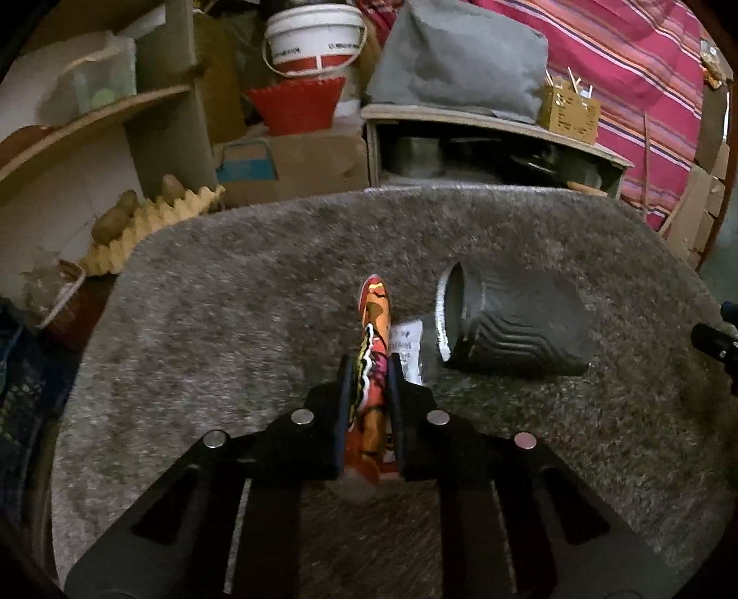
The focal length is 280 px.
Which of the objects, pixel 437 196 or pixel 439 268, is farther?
pixel 437 196

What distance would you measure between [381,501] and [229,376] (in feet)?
0.35

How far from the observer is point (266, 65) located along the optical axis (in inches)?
23.36

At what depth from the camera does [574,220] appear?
0.27m

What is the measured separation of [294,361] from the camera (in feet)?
0.51

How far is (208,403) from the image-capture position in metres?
0.13

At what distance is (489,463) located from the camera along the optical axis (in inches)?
2.46

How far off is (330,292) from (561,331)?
0.14 metres

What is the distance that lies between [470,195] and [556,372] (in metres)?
0.22

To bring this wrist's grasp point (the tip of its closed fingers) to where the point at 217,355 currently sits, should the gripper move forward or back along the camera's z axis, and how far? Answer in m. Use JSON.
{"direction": "forward", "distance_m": 0.025}

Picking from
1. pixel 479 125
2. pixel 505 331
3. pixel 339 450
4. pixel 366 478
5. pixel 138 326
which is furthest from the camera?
pixel 479 125

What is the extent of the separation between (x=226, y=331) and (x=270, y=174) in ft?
1.57

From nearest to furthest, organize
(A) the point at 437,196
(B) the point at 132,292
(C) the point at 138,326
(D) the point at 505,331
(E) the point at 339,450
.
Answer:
(E) the point at 339,450, (D) the point at 505,331, (C) the point at 138,326, (B) the point at 132,292, (A) the point at 437,196

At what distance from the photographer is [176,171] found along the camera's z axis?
51.0cm

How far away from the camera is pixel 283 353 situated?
0.16 meters

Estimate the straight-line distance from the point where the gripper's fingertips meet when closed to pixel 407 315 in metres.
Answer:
0.06

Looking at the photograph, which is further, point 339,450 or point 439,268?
point 439,268

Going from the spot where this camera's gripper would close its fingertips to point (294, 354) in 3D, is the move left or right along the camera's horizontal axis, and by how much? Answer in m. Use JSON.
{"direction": "left", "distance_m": 0.042}

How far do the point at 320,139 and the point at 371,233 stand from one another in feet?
1.22

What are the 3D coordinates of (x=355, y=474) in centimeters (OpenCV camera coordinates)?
(-0.5, 6.5, 8.8)

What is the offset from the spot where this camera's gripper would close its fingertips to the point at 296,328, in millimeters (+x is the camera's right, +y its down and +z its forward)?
(-44, -14, 40)

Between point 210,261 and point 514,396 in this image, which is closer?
point 514,396

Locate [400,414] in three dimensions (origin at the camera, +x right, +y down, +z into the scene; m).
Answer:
(0.009, 0.037, 0.081)

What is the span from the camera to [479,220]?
25.1 centimetres

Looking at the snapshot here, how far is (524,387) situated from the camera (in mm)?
135

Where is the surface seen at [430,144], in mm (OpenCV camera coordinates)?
(160, -394, 665)

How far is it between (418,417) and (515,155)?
79.9cm
